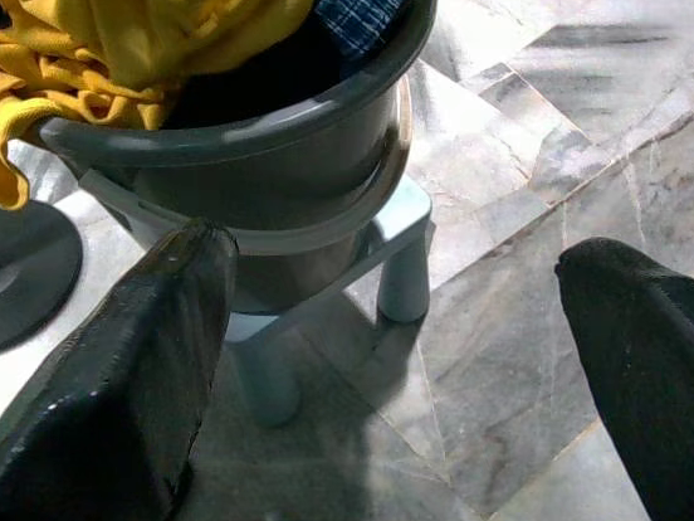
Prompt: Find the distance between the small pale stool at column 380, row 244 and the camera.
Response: 54.9 centimetres.

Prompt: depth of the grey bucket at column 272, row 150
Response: 25.9 centimetres.

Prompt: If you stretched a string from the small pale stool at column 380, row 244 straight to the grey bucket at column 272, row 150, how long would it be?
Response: 30.2 centimetres.

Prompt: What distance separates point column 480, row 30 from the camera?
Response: 105.4 centimetres.

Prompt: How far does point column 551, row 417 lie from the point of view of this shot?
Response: 69.4 centimetres.

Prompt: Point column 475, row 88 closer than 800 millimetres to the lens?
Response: No.

